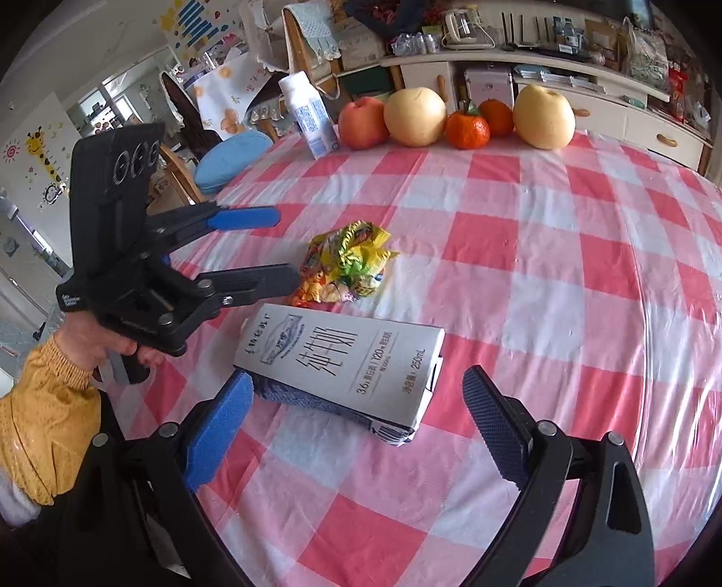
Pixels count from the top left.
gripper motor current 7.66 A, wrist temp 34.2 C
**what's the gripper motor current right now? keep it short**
7.66 A

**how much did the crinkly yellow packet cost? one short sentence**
Can't tell its price from a photo.

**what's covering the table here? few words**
A pink and white checked tablecloth

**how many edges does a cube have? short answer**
12 edges

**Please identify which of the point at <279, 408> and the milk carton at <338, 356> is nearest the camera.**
Should be the milk carton at <338, 356>.

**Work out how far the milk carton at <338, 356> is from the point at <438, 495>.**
That's roughly 9.4 cm.

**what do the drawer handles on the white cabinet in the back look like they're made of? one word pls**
Metal

